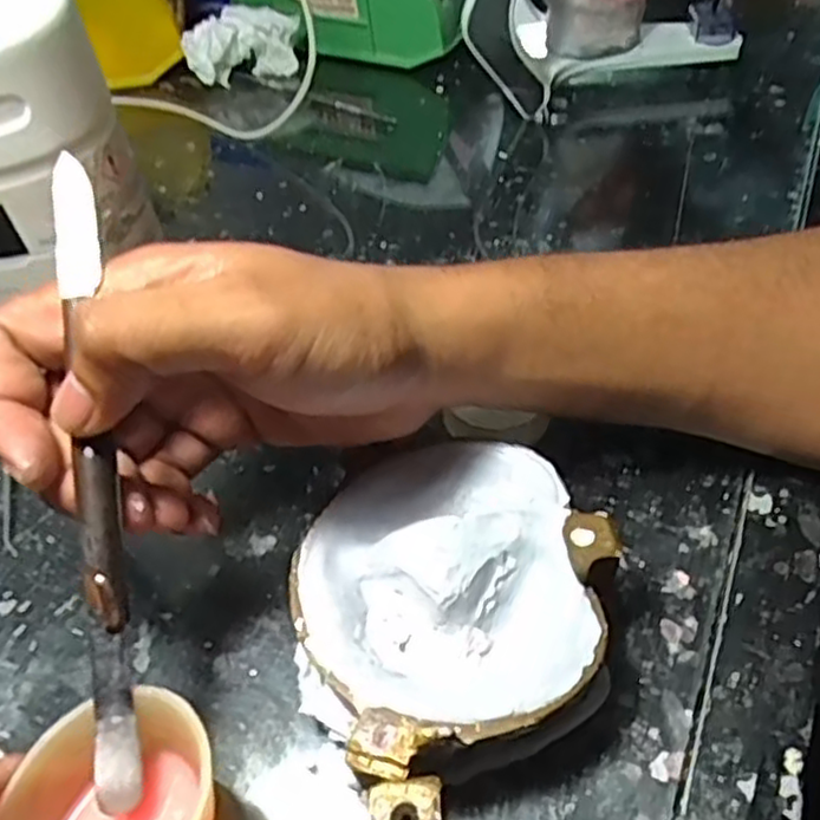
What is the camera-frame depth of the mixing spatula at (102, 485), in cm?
21.3
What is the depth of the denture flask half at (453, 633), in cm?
25.6
